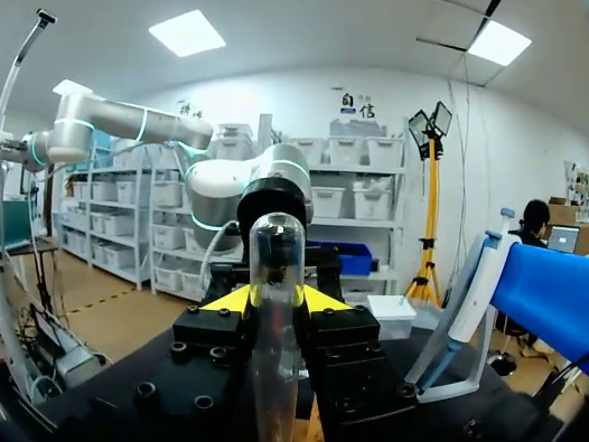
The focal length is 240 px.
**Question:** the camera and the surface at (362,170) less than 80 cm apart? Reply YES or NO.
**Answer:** NO.

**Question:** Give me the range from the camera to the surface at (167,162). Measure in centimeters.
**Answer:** 203.2 cm.

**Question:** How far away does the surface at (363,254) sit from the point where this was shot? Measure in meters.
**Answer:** 1.918 m.

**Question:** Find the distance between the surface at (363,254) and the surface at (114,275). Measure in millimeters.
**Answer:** 2920 mm.

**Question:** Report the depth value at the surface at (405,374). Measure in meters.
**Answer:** 0.331 m.

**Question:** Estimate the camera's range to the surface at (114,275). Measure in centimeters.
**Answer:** 233.0 cm.

